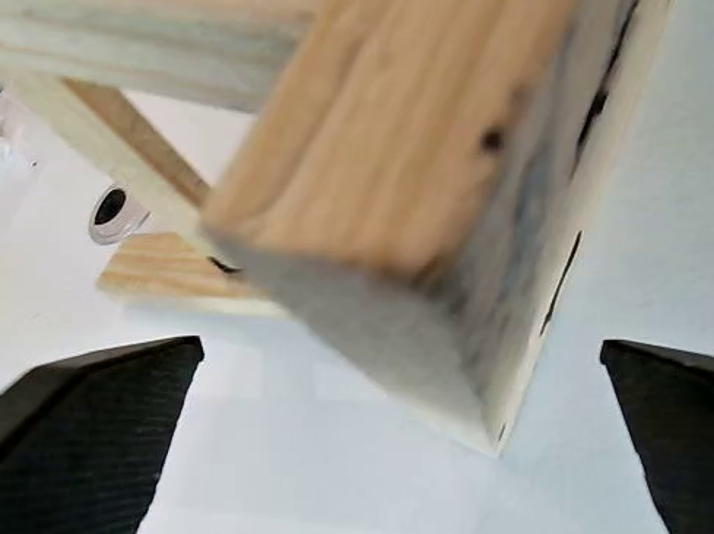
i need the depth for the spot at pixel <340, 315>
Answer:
In camera coordinates, the spot at pixel <340, 315> has a depth of 6.4 centimeters.
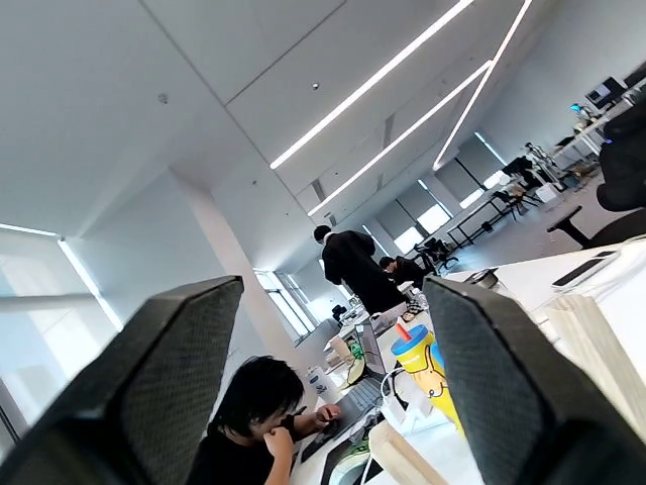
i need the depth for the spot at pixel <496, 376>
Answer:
In camera coordinates, the spot at pixel <496, 376> has a depth of 6.2 centimeters.
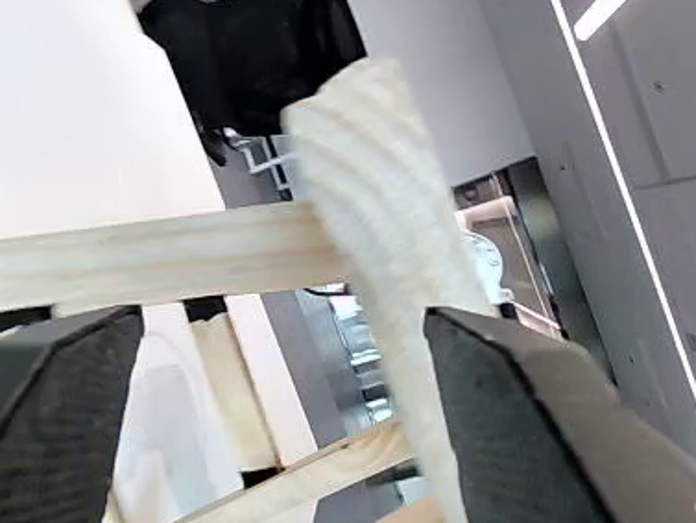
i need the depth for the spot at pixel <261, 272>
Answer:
In camera coordinates, the spot at pixel <261, 272> has a depth of 14.0 centimeters.
